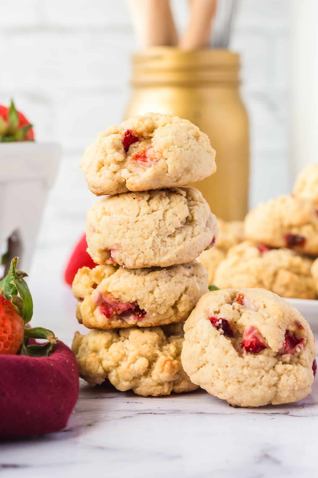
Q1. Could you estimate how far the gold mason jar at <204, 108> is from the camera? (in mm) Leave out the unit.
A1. 703

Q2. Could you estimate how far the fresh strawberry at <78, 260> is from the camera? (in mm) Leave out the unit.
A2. 581

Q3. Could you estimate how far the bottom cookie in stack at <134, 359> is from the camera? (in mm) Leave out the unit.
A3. 397

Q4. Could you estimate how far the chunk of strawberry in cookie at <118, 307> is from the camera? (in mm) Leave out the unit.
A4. 398

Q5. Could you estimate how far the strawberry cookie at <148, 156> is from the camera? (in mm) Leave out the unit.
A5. 390

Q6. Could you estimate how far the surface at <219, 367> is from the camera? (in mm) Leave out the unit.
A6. 377

